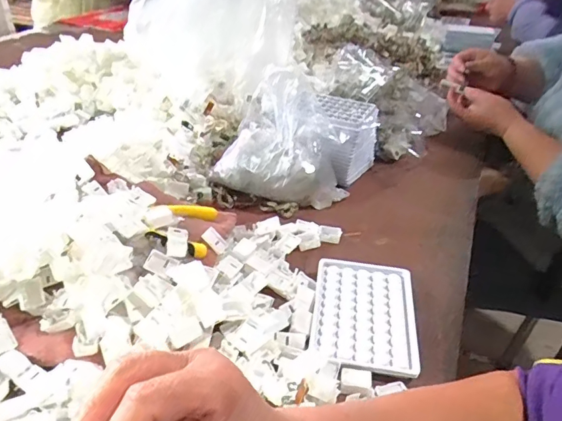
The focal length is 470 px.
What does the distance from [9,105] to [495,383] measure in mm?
837

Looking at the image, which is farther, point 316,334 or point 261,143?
point 261,143

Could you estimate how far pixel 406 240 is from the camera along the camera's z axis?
1.867ft

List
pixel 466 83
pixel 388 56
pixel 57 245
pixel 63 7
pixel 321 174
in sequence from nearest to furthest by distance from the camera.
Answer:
pixel 57 245, pixel 321 174, pixel 466 83, pixel 388 56, pixel 63 7

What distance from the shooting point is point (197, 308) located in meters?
0.40

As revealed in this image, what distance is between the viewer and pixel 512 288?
0.82 meters

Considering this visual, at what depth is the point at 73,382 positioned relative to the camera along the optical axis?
1.187 feet

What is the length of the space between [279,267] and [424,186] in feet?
0.89

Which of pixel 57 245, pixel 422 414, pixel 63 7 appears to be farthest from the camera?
pixel 63 7

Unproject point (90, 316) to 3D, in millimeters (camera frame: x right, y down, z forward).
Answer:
(-154, 86, 381)

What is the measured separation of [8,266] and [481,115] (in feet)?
2.40

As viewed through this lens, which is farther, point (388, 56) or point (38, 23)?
point (38, 23)

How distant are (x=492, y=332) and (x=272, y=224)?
1.13 m

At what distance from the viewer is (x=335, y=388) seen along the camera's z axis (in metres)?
0.38

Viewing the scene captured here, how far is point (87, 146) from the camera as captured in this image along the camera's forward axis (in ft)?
2.36

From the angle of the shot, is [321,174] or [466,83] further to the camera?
[466,83]

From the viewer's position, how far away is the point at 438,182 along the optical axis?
0.67 meters

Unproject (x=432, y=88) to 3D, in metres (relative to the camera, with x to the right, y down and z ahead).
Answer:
(0.327, -0.265, 1.023)

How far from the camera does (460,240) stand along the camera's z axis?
584mm

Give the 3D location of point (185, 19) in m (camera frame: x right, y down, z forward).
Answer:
(-0.157, -0.313, 0.774)

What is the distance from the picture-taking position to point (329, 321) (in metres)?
0.44

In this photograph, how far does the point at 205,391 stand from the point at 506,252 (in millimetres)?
783

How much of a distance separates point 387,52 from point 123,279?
0.82 metres
